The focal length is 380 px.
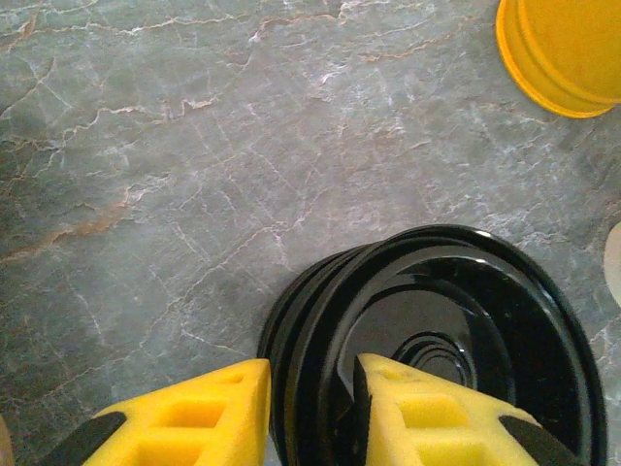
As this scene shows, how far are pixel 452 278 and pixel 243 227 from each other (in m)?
0.091

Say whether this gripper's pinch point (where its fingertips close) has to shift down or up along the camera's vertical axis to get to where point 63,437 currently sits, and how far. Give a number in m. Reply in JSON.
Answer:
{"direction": "down", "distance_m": 0.041}

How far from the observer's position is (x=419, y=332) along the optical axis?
4.33 inches

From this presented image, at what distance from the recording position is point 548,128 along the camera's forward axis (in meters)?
0.211

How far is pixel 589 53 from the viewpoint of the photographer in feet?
0.584

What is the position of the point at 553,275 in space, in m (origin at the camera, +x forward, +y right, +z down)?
(0.197, 0.129, 0.022)

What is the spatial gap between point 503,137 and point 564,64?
4.3 centimetres

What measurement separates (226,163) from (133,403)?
0.118 m

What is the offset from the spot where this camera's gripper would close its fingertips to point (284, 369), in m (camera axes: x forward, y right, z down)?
(0.001, -0.006, -0.001)

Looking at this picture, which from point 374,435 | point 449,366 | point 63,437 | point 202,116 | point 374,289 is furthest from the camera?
point 202,116

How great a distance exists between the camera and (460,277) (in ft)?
0.357

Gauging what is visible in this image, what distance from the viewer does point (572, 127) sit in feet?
0.706

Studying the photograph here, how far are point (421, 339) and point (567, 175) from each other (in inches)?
6.38

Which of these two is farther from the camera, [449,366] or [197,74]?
[197,74]

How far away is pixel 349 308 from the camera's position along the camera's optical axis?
86 millimetres

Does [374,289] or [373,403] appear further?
[374,289]

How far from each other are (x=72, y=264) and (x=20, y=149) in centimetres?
5.1

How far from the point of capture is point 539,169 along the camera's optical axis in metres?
0.205

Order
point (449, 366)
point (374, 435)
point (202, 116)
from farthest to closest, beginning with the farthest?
point (202, 116) > point (449, 366) > point (374, 435)

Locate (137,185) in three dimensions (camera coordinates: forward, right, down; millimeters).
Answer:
(160, -71, -20)

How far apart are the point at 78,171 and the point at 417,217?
0.152m

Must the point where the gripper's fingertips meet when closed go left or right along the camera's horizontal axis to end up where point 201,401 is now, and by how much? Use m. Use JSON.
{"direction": "left", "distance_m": 0.021}

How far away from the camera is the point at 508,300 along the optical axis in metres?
0.109

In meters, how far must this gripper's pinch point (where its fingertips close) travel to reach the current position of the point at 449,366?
0.044

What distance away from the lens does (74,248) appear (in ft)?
0.495

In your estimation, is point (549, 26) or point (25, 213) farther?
point (549, 26)

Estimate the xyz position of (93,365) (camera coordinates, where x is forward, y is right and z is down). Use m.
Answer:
(0.146, -0.082, 0.051)
